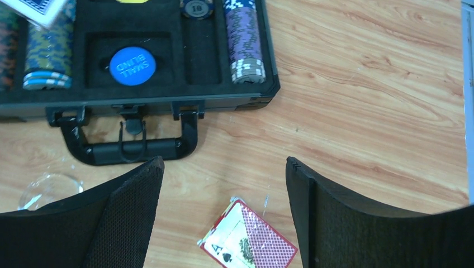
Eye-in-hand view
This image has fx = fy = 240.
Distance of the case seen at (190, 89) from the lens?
Approx. 26.1 centimetres
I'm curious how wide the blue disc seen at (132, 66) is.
Approx. 5.0 centimetres
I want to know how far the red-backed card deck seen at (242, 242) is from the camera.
Approx. 25.8 centimetres
